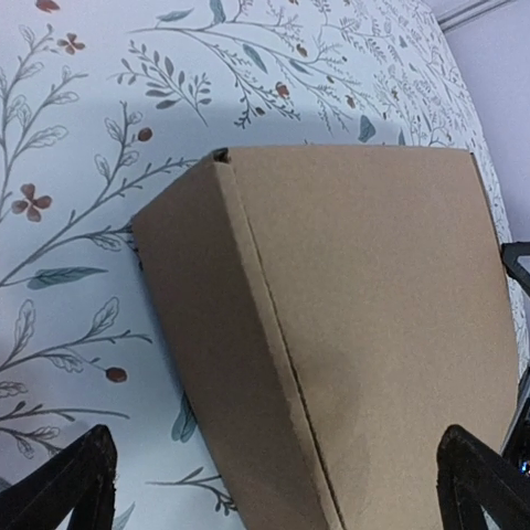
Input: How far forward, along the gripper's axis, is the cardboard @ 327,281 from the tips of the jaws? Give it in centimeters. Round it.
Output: Roughly 4 cm
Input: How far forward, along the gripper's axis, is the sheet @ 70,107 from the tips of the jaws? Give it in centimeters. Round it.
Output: Roughly 8 cm
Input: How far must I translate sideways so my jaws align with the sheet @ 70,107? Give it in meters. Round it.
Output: 0.08 m to the left
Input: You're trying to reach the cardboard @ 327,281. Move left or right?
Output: Right
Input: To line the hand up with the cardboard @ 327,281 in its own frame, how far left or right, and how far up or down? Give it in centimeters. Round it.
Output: 2 cm to the right; 3 cm up
